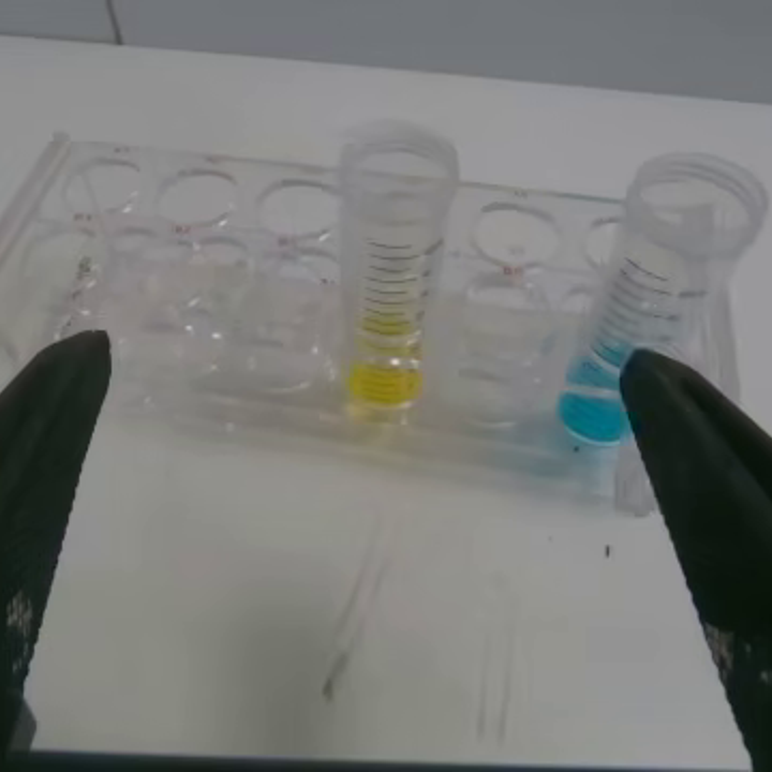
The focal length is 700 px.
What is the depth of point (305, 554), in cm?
24.8
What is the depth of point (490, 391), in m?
0.265
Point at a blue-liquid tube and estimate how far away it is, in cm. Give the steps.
Position in the image: (646, 264)
Edge pixels: (607, 272), (699, 325)
Size in pixels = √((699 − 607)² + (325 − 272)²) = 106 px
Physical size ≈ 2.7 cm
Depth = focal length × physical size ÷ size in pixels = 700 × 2.7 ÷ 106 = 17.8 cm
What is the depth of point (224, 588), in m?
0.242
